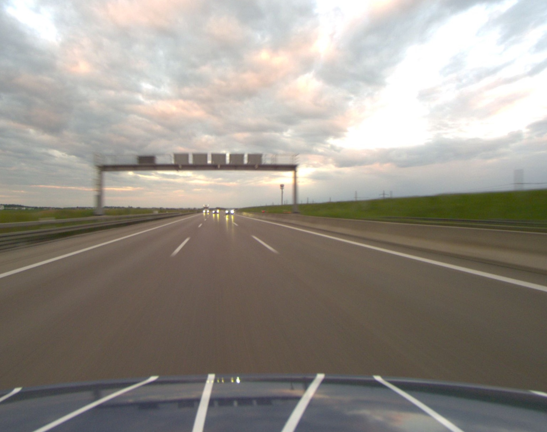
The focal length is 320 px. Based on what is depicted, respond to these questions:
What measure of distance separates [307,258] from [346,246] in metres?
3.76

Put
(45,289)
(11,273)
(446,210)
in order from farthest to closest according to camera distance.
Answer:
(446,210)
(11,273)
(45,289)

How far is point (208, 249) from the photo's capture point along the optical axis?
41.9 feet

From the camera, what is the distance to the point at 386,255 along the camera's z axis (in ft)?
38.0

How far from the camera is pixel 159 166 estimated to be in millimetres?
30506

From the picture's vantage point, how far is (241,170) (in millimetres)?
32340

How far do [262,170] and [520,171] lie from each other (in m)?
50.7

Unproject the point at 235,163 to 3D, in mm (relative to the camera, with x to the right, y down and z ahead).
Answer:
(-3947, -5115, 31502)

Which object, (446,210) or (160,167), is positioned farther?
(446,210)

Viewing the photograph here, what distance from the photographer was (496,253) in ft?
30.2

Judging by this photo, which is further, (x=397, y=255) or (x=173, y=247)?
(x=173, y=247)

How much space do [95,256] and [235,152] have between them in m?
22.9

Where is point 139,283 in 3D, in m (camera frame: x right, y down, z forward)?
(-3.12, 1.55, 7.04)

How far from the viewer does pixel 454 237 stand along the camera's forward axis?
34.8 feet

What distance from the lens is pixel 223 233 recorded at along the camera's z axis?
2044cm

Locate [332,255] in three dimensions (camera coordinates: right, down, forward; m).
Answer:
(1.83, 1.32, 11.45)

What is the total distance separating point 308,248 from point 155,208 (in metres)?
57.8

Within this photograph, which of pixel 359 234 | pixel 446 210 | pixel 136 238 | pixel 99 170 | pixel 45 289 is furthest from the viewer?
pixel 446 210

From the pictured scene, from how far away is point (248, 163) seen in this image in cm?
3261

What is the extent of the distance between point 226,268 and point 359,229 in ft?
30.8

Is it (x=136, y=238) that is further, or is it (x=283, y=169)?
(x=283, y=169)

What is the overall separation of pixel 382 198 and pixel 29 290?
6911 cm

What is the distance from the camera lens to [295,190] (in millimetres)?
32980
